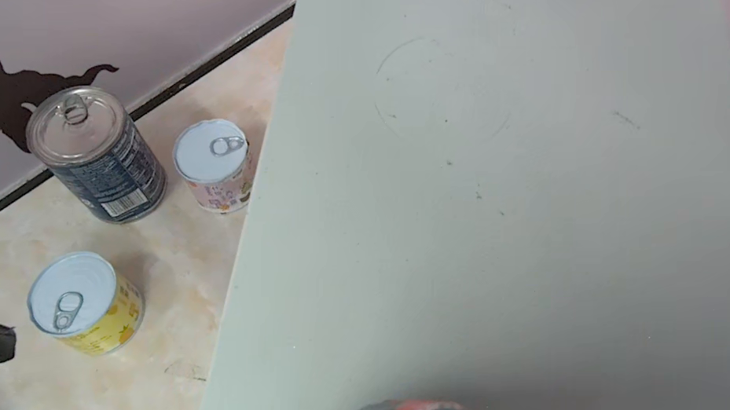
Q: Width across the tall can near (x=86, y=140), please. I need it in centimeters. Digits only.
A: 8
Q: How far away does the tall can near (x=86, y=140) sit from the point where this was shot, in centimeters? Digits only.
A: 49
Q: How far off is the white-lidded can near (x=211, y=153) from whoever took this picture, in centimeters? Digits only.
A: 55
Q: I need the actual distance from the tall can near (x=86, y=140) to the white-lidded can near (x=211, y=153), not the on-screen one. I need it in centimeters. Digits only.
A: 11
